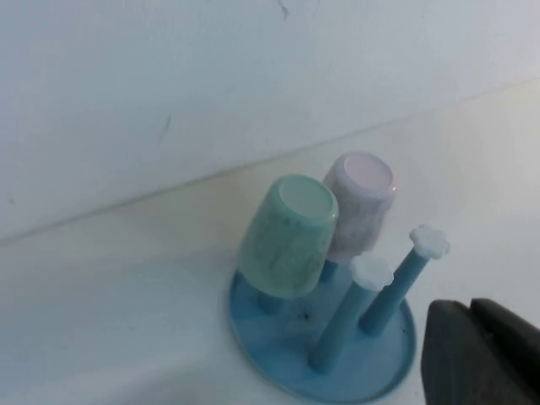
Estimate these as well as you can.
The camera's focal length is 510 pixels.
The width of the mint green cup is 6.7 centimeters.
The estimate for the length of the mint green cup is 11.0 centimeters.
